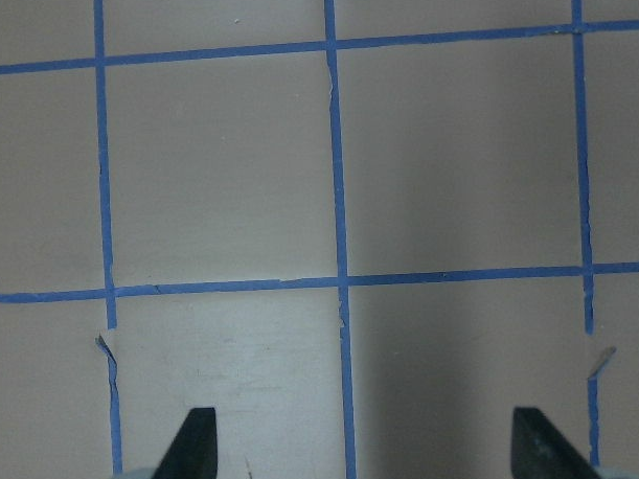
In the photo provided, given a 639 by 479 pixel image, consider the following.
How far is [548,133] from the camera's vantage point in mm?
478

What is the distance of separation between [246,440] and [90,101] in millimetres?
386

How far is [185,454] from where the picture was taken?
119 mm

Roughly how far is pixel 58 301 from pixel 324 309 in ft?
0.916

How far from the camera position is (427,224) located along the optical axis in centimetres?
48.5

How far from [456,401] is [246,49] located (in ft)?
1.362

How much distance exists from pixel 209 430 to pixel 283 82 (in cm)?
41.7

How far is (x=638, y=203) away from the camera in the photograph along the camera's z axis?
47.3 centimetres

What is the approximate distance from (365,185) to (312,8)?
0.188 metres

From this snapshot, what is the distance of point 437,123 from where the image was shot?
0.485 meters

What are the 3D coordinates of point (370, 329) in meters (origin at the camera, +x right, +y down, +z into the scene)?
(0.052, 0.091, 0.488)

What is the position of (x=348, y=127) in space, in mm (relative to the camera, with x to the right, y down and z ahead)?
(30, -114, 490)

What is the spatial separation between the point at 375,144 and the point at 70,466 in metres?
0.461

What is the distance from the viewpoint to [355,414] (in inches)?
19.22

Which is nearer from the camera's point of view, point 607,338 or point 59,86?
point 607,338

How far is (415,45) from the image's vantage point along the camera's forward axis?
48.7cm

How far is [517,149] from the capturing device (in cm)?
48.0

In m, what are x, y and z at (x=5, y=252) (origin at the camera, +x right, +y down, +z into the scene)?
(-0.330, 0.014, 0.511)

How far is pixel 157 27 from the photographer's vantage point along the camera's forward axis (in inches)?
19.80
